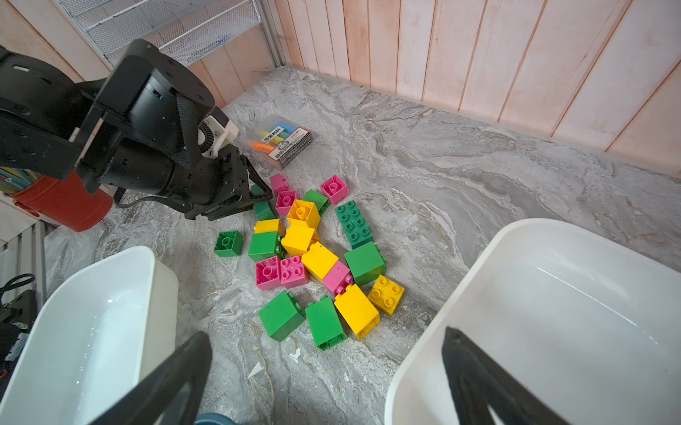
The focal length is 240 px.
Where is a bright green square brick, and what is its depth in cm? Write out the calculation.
Location: (282, 315)
Opposite edges: (269, 302), (293, 329)
Span in pixels = sqrt((293 - 269)**2 + (329 - 302)**2) = 36 px
Real span ~ 4.1 cm
Depth = focal length * real span / span in pixels = 240 * 4.1 / 36 = 27.3 cm
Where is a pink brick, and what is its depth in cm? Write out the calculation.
Location: (294, 273)
Opposite edges: (289, 258), (296, 286)
Span in pixels = sqrt((296 - 289)**2 + (286 - 258)**2) = 29 px
Real span ~ 3.6 cm
Depth = focal length * real span / span in pixels = 240 * 3.6 / 29 = 29.8 cm
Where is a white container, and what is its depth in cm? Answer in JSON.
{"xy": [103, 334], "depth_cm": 34.1}
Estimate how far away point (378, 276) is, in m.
0.293
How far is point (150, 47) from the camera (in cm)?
19.8
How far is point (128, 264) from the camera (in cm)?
34.3
